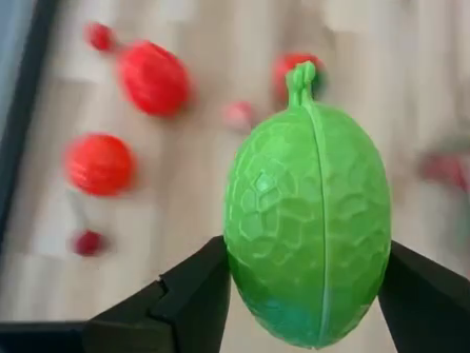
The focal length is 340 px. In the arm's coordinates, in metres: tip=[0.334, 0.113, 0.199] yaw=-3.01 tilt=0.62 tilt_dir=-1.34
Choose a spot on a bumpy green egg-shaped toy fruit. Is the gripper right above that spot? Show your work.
Bumpy green egg-shaped toy fruit: pixel (307, 211)
Where the gripper would land: (301, 252)
Error right in the picture: about 0.001 m
Error up in the picture: about 0.006 m
Picture right, in the arm's axes = (cos(yaw), sin(yaw)) = (cos(-3.01), sin(-3.01)) = (-0.991, -0.131)
Picture up, in the arm's axes = (-sin(yaw), cos(yaw)) = (0.131, -0.991)
Move = error right * picture right + error up * picture up = 0.001 * (-0.991, -0.131) + 0.006 * (0.131, -0.991) = (0.000, -0.006) m
Target = tip + move = (0.334, 0.113) + (0.000, -0.006) = (0.334, 0.107) m
Distance to move = sqrt(0.000^2 + (-0.006)^2) = 0.006 m
Lined up (within 0.02 m)? 0.006 < 0.02, so yes
